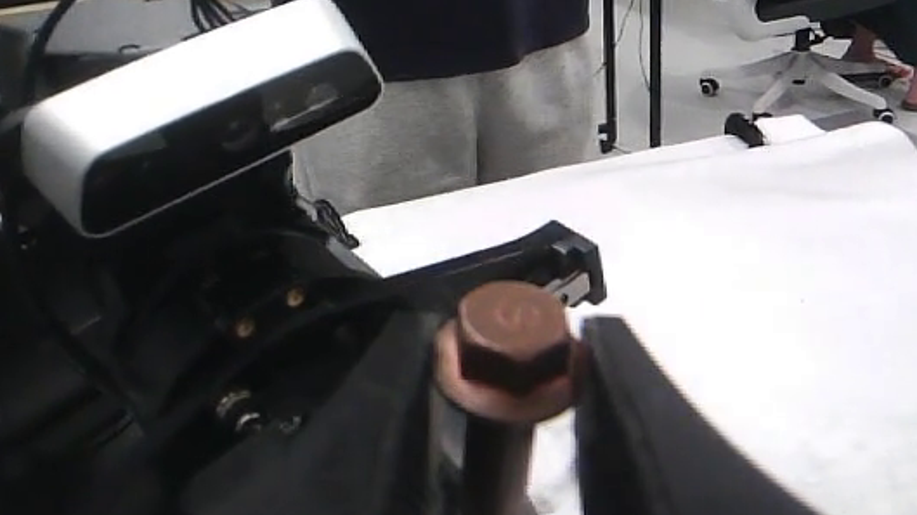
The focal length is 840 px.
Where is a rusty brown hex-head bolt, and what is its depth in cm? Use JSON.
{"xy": [512, 332], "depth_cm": 10.6}
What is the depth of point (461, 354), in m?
0.11
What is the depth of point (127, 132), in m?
0.18
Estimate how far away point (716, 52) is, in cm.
345.2
